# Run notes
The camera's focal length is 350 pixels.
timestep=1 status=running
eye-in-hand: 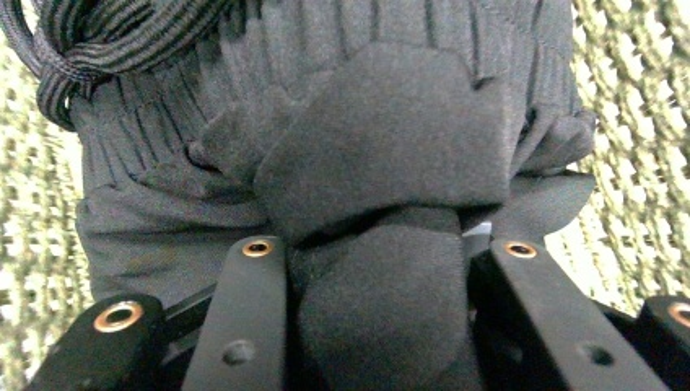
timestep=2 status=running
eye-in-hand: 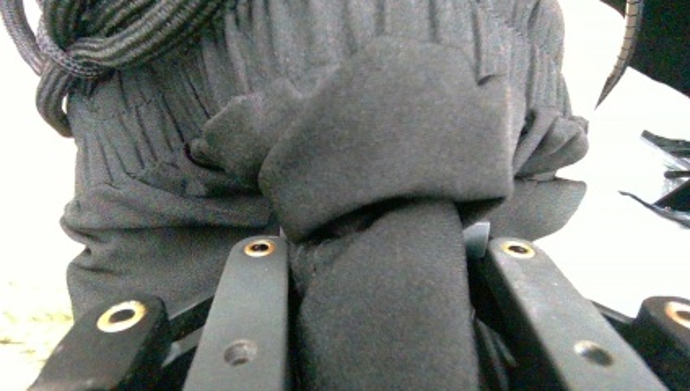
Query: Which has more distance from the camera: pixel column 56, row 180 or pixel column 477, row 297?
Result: pixel column 56, row 180
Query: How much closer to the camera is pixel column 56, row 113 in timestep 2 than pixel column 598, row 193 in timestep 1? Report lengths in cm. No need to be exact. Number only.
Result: 6
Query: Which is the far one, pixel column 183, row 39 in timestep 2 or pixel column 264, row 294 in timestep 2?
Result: pixel column 183, row 39 in timestep 2
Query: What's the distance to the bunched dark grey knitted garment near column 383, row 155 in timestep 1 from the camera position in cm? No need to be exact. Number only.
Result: 7
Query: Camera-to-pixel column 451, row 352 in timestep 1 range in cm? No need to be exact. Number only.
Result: 6
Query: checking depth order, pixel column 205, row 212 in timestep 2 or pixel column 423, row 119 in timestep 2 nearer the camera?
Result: pixel column 423, row 119 in timestep 2
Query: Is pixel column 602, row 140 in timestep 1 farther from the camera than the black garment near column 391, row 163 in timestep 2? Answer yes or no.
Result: Yes
